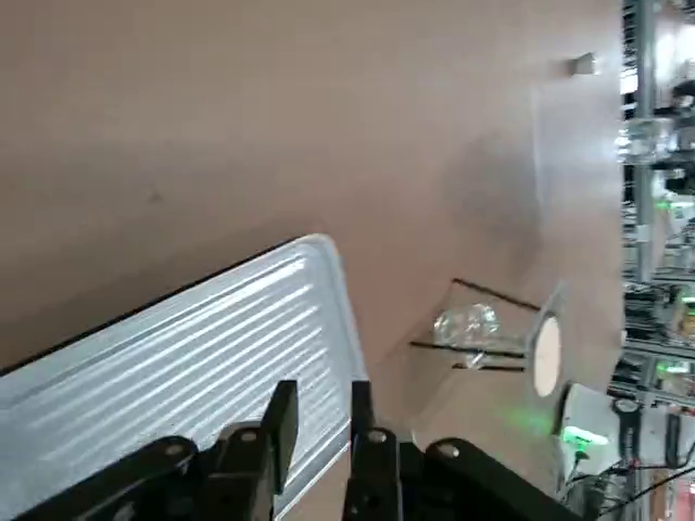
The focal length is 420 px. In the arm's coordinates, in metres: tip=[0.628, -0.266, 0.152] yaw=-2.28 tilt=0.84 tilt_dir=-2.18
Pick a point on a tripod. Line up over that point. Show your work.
Tripod: pixel (546, 356)
Spot straight below the gripper: (159, 340)
Offset right in the image ≈ 0.395 m
Offset up in the image ≈ -0.071 m
Image right, in the arm's axes = (cos(yaw), sin(yaw)) = (cos(-2.28), sin(-2.28)) = (-0.651, -0.759)
Image up, in the arm's axes = (-sin(yaw), cos(yaw)) = (0.759, -0.651)
Move = offset right × image right + offset up × image up = 0.395 × (-0.651, -0.759) + (-0.071) × (0.759, -0.651) = (-0.311, -0.254) m
Target = tip + move = (0.628, -0.266) + (-0.311, -0.254) = (0.317, -0.520) m
Length of the move = √((-0.311)² + (-0.254)²) = 0.402 m
Lined up to begin with (within 0.02 m)? 0.402 ≥ 0.02, so no
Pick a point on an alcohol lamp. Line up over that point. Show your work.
Alcohol lamp: pixel (467, 326)
Spot straight below the gripper: (159, 340)
Offset right in the image ≈ 0.355 m
Offset up in the image ≈ -0.039 m (measured in the arm's xy plane; from this camera angle, the point appears above the landing spot)
Image right, in the arm's axes = (cos(yaw), sin(yaw)) = (cos(-2.28), sin(-2.28)) = (-0.651, -0.759)
Image up, in the arm's axes = (-sin(yaw), cos(yaw)) = (0.759, -0.651)
Move = offset right × image right + offset up × image up = 0.355 × (-0.651, -0.759) + (-0.039) × (0.759, -0.651) = (-0.261, -0.244) m
Target = tip + move = (0.628, -0.266) + (-0.261, -0.244) = (0.367, -0.510) m
Length of the move = √((-0.261)² + (-0.244)²) = 0.357 m
Lined up to begin with (within 0.02 m)? 0.357 ≥ 0.02, so no
